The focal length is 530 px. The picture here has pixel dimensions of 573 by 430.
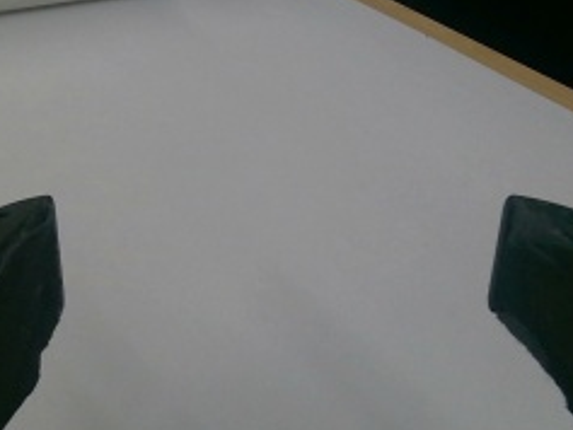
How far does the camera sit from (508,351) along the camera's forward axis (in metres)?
0.22

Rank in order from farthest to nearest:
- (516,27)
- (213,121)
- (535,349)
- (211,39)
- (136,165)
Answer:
(516,27) > (211,39) > (213,121) > (136,165) > (535,349)

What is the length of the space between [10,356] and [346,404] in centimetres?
13.2

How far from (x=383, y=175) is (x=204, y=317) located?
13.5 cm

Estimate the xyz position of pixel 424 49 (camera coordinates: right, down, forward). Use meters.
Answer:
(0.107, -0.130, 0.420)

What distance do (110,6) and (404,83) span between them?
21.3cm

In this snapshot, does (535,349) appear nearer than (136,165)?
Yes

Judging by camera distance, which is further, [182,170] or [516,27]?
[516,27]

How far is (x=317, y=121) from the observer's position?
30.5 centimetres

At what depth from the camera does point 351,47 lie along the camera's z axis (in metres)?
0.39

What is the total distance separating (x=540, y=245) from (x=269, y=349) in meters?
0.12

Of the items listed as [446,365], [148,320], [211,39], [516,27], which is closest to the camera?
[148,320]

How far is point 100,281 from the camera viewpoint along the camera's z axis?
189mm

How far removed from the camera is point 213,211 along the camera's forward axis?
9.10 inches

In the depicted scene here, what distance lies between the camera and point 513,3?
1.69 metres

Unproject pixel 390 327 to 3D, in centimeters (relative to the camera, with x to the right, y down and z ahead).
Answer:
(3.9, 4.3, 21.1)

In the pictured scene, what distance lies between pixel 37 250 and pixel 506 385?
0.599ft

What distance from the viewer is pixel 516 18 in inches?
67.37

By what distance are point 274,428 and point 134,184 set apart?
119mm

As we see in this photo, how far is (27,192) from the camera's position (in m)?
0.21

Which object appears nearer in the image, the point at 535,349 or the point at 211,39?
the point at 535,349

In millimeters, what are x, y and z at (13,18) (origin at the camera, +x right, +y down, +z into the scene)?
(-172, -124, 307)

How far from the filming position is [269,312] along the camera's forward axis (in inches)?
7.89
